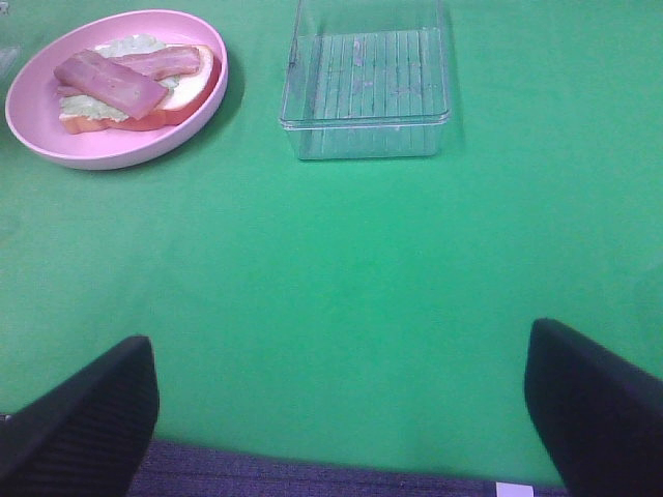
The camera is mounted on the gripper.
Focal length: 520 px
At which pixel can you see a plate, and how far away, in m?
[41, 128], 0.48 m
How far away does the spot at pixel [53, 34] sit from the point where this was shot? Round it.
0.59 m from the camera.
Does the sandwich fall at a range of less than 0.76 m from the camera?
Yes
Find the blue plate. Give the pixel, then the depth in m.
No blue plate in view, so I can't say.
